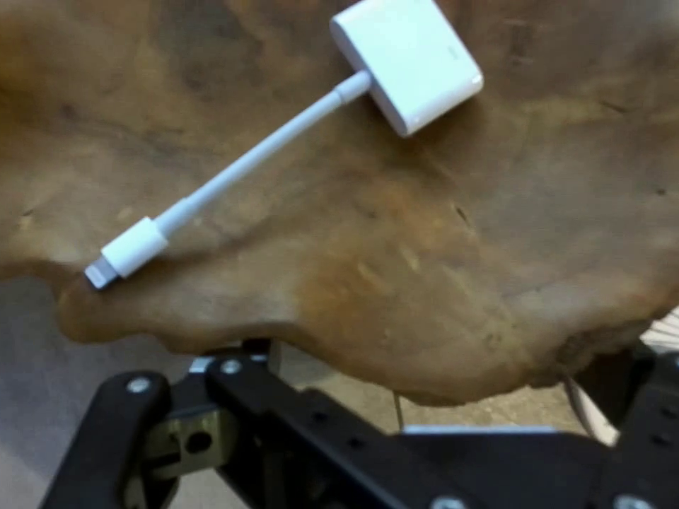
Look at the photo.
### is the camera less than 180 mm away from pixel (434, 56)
Yes

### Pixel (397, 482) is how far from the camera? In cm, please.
7.3 cm from the camera.

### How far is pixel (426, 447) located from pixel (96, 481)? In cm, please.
Around 5.5 cm.

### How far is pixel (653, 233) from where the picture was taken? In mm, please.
I'd say 122 mm.

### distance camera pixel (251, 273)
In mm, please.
Its depth is about 127 mm.

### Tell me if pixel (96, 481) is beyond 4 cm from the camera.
Yes

